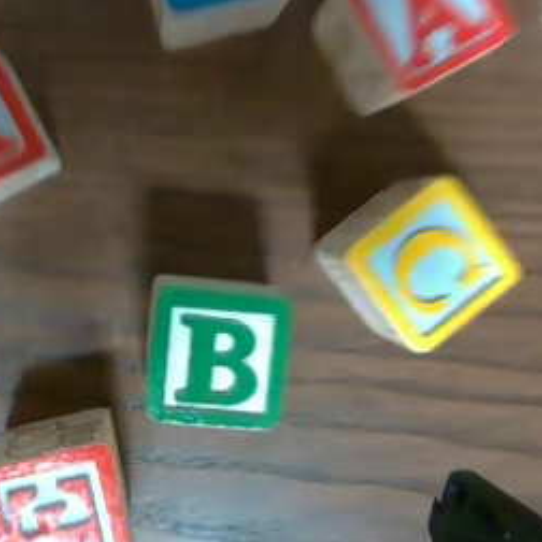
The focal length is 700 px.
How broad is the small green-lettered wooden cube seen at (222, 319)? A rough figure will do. 30 mm
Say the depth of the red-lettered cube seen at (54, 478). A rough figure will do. 152 mm
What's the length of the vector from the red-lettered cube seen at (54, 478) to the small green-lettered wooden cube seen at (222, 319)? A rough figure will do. 50 mm
